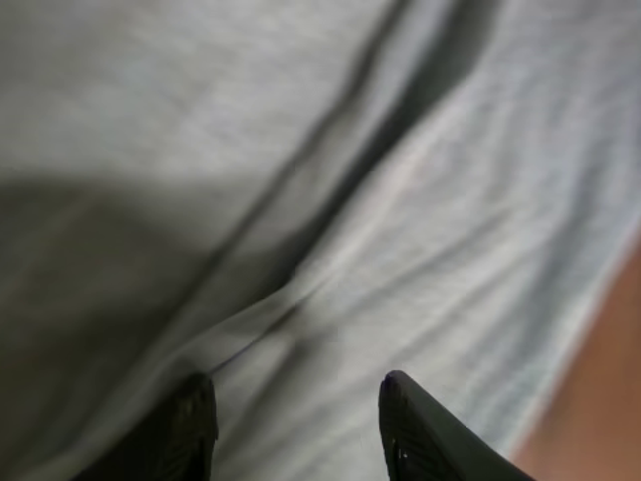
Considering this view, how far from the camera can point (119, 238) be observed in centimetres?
10.5

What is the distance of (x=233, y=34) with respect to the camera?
0.122 m

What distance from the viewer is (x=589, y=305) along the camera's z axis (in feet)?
0.531

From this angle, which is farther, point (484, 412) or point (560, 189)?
point (560, 189)

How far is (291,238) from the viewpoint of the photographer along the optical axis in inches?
4.80

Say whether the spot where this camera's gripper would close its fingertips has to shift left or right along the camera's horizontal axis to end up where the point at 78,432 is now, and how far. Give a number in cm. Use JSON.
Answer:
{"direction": "left", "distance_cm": 5.1}

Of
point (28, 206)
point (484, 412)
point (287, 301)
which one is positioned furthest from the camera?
point (484, 412)

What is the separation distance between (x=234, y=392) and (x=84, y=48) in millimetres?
96

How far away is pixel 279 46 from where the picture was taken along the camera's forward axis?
127 millimetres

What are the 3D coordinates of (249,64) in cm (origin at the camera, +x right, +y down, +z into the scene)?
(-2.1, -5.0, 12.3)

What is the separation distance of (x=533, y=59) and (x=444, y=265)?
0.089 metres

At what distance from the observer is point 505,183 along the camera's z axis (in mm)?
153

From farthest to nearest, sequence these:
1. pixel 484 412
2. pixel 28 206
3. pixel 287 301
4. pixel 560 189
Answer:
pixel 560 189
pixel 484 412
pixel 287 301
pixel 28 206

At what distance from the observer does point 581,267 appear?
6.39 inches

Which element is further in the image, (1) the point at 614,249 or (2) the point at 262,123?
(1) the point at 614,249

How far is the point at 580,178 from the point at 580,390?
3.05 inches

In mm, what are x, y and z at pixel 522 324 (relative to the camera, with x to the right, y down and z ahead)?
(68, 28, 149)

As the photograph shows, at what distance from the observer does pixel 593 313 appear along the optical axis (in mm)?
162

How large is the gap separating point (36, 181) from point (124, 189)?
0.78 inches

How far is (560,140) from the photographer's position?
0.165 meters

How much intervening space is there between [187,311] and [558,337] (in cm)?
12.6

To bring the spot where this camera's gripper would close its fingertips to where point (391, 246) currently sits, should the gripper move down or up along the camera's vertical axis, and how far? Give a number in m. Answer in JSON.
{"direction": "up", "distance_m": 0.032}

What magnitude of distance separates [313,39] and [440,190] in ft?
0.202

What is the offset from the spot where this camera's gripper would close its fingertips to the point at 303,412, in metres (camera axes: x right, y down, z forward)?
(0.001, 0.013, 0.023)

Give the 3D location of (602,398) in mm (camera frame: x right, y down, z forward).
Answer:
(101, 57, 160)

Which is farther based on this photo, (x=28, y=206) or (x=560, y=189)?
(x=560, y=189)

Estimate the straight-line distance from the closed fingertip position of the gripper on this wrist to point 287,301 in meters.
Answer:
0.030
